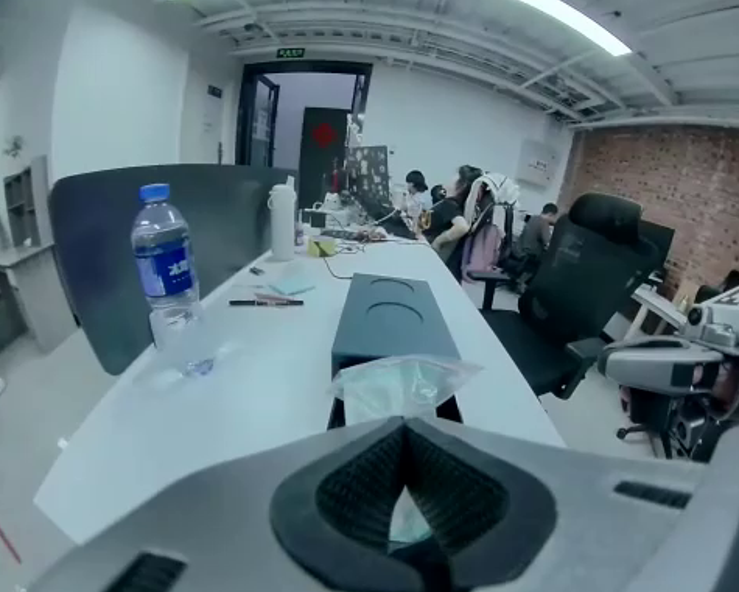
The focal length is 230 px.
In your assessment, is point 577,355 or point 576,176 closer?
point 577,355

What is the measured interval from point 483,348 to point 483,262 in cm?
139.5

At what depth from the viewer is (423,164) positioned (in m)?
3.34

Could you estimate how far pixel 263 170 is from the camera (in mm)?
559

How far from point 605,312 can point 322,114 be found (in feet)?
14.19

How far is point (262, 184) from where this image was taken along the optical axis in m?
0.57

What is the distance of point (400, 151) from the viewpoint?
129.29 inches

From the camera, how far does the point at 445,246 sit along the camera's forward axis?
150.0cm

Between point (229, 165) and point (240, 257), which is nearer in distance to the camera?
point (229, 165)

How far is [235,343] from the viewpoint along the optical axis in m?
0.35

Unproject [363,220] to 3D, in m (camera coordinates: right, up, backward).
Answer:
(-0.041, 0.430, -1.312)

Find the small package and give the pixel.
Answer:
[403,380]

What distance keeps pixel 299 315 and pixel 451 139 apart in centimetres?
390.3

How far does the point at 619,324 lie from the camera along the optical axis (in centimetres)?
162.0

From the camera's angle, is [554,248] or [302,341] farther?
[554,248]

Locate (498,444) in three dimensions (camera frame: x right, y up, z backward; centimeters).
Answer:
(4.2, -5.0, -6.2)

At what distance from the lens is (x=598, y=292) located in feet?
2.27
